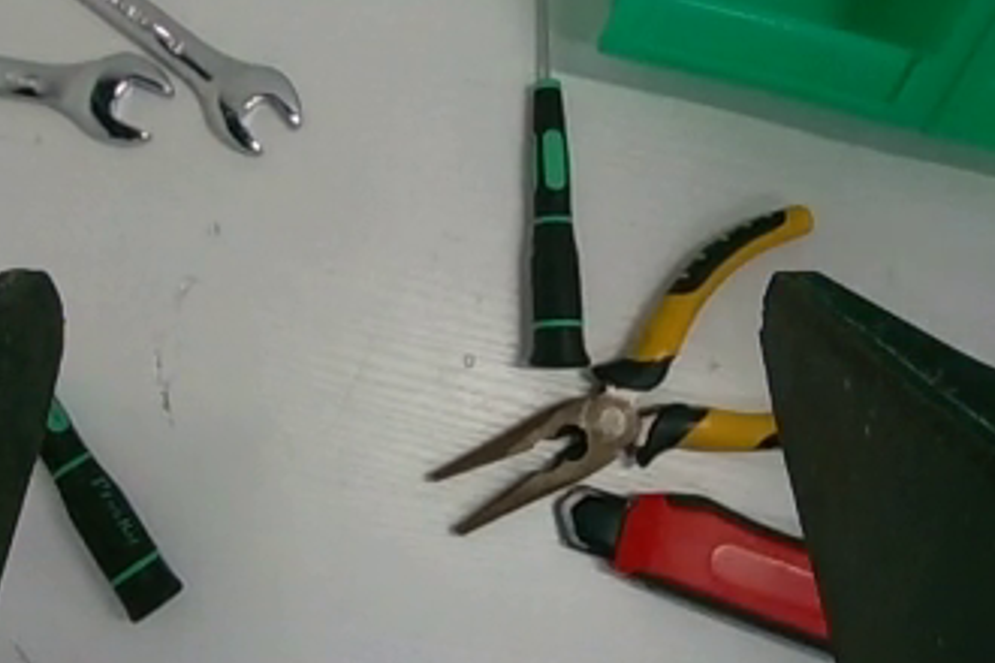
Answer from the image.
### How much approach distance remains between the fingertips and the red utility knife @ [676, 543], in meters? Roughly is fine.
It's 0.06 m.

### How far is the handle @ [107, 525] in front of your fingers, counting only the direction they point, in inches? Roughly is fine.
I'd say 2 in.

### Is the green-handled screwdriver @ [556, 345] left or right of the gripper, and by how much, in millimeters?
38 mm right to line up with the green-handled screwdriver @ [556, 345].

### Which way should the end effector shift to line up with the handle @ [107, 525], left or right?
Hmm, left.

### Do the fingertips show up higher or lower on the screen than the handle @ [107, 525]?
In the photo, the fingertips appear higher than the handle @ [107, 525].

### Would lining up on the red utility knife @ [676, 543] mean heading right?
Yes.

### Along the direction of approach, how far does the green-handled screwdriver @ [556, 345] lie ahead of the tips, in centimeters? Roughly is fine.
Around 11 cm to go.

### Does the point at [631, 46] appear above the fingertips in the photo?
Yes.

